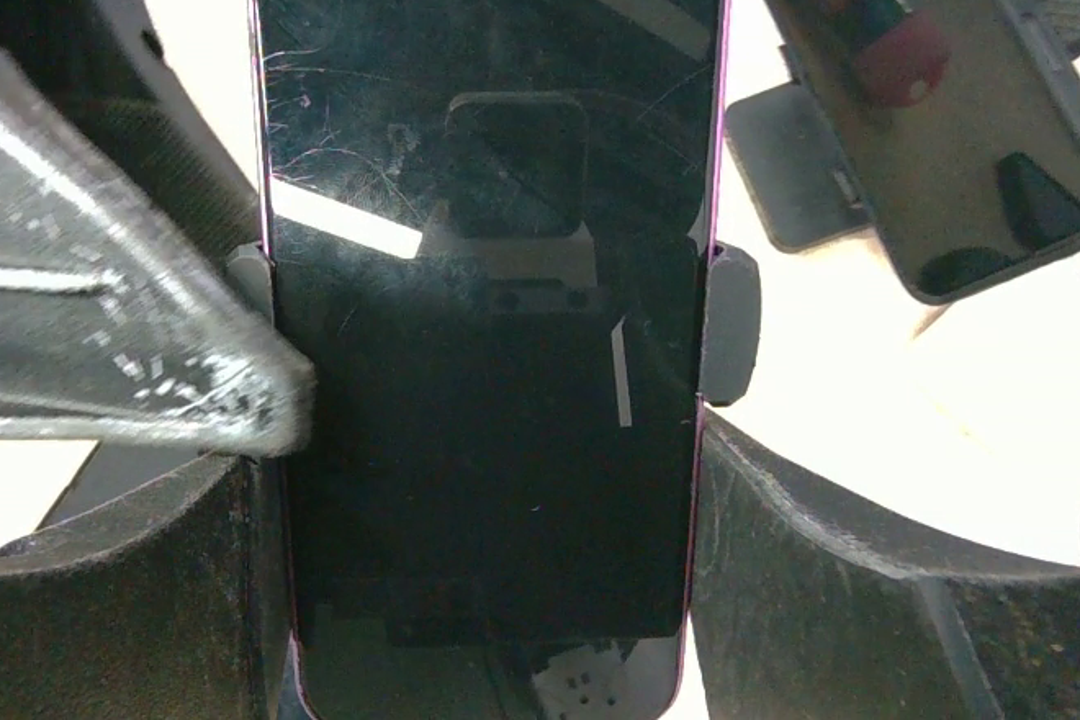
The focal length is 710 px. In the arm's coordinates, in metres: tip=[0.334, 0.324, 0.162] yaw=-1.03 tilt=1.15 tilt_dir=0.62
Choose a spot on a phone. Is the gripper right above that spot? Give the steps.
Phone: pixel (490, 64)
Going straight down, the gripper lands at: (493, 411)
Offset right in the image ≈ 0.011 m
Offset up in the image ≈ 0.042 m
Image right, in the arm's axes = (cos(yaw), sin(yaw)) = (cos(-1.03), sin(-1.03)) = (0.515, -0.857)
Image up, in the arm's axes = (-sin(yaw), cos(yaw)) = (0.857, 0.515)
Move = offset right · image right + offset up · image up = 0.011 · (0.515, -0.857) + 0.042 · (0.857, 0.515) = (0.042, 0.012) m
Target = tip + move = (0.334, 0.324) + (0.042, 0.012) = (0.376, 0.336) m
Distance to move = √(0.042² + 0.012²) = 0.044 m
Lined up (within 0.02 m)? 0.044 ≥ 0.02, so no
